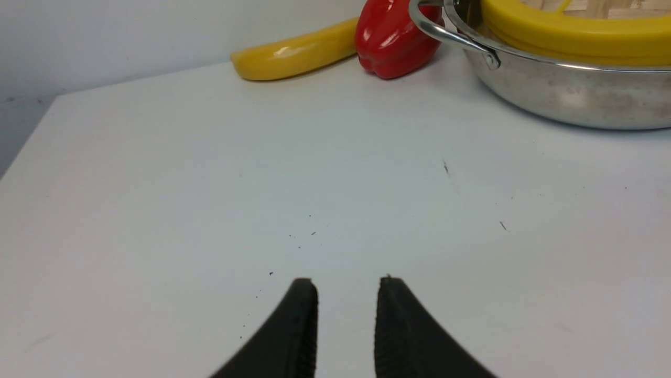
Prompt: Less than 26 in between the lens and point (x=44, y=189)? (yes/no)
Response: yes

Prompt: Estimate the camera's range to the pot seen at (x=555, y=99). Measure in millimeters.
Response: 334 mm

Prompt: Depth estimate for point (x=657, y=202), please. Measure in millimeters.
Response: 298 mm

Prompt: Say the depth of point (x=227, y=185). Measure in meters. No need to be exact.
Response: 0.37 m

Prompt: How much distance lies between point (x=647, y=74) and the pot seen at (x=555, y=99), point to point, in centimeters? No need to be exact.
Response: 6 cm

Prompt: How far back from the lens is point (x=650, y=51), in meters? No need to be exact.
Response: 0.30 m

